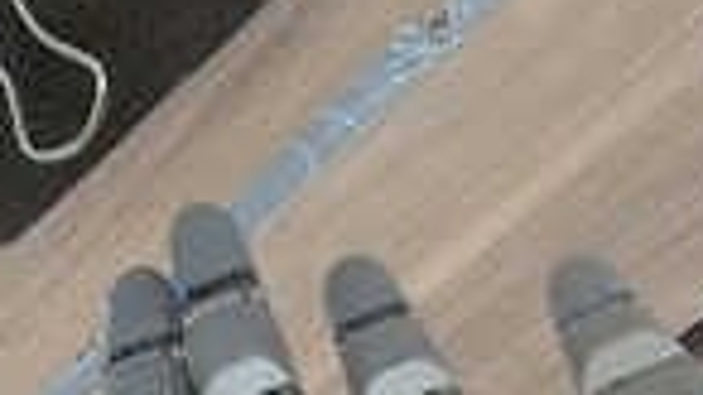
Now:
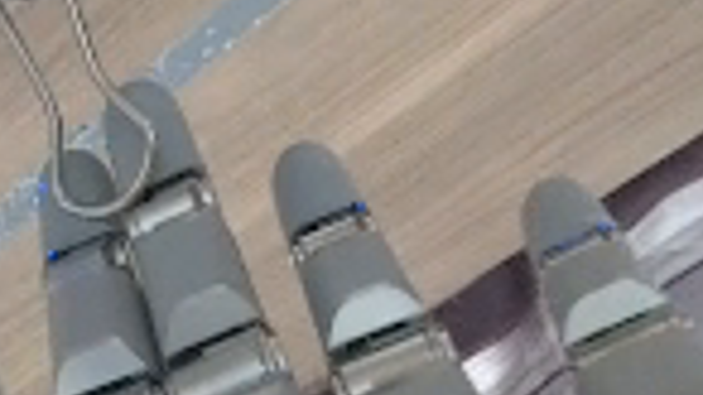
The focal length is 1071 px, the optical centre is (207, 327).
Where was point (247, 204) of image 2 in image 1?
out of view
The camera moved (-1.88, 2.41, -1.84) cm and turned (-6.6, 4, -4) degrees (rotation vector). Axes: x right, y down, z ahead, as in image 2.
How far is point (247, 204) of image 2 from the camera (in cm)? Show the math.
In image 1: out of view, so can't triangulate
Depth ≈ 42.6 cm
